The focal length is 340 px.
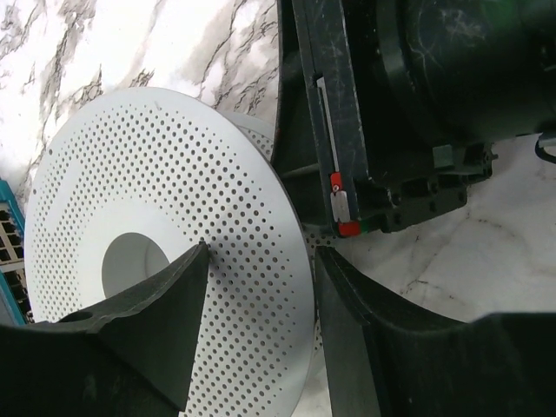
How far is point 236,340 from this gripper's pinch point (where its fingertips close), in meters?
0.040

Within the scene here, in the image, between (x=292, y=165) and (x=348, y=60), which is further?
(x=292, y=165)

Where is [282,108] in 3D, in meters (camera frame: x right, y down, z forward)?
(0.001, -0.042, 0.138)

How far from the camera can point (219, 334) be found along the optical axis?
15.3cm

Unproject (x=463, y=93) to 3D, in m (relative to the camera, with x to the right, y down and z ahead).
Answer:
(0.043, -0.028, 0.078)

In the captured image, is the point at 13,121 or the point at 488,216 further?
the point at 13,121

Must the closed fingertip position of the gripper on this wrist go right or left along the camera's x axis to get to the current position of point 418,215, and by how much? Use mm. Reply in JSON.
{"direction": "right", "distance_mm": 51}

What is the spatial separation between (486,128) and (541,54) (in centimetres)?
2.2

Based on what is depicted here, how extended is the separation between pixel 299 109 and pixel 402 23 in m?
0.061

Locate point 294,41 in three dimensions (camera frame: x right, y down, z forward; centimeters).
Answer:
(0.5, -6.1, 12.0)

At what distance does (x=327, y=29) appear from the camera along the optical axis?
89 mm

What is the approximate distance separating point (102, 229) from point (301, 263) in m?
0.115

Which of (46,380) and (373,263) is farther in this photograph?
(373,263)

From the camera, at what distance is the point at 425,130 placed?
93 millimetres

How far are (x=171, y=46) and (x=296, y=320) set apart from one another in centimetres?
20.5

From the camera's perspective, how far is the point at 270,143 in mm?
207

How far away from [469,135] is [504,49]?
0.026 meters

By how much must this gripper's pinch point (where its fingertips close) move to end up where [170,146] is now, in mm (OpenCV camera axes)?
(-44, -49, 7)

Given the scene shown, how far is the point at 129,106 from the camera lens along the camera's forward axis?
166mm

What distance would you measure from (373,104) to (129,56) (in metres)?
0.232

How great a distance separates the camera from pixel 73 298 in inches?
7.75

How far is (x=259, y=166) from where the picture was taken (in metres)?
0.137

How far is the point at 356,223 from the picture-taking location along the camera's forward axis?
101 mm

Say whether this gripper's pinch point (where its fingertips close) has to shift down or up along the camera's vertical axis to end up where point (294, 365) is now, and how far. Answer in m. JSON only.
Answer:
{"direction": "down", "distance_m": 0.044}

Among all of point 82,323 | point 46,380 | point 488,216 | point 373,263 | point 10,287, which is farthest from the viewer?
point 10,287

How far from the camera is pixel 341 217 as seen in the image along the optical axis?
0.100 meters

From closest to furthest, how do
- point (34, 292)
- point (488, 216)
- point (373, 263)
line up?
point (488, 216) < point (373, 263) < point (34, 292)
